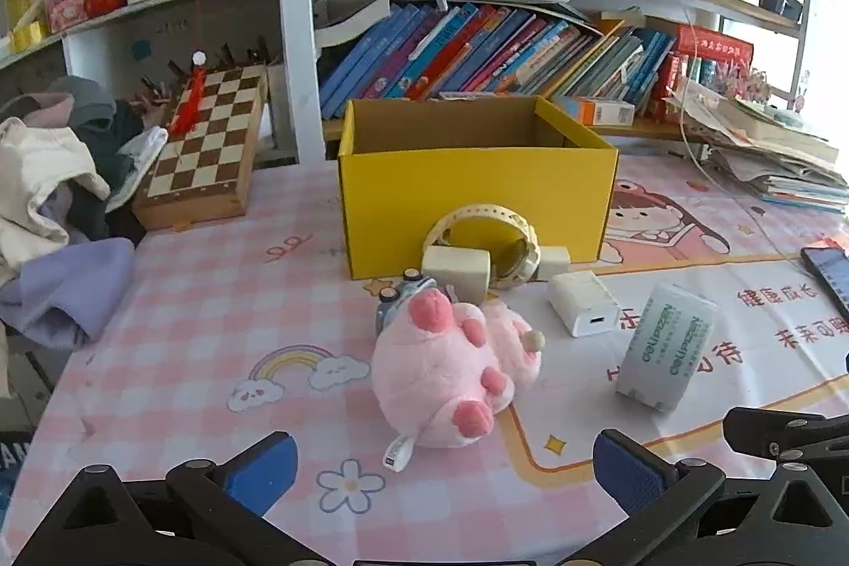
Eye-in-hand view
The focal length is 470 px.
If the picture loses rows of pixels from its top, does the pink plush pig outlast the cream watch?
yes
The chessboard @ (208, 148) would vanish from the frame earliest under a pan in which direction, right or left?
right
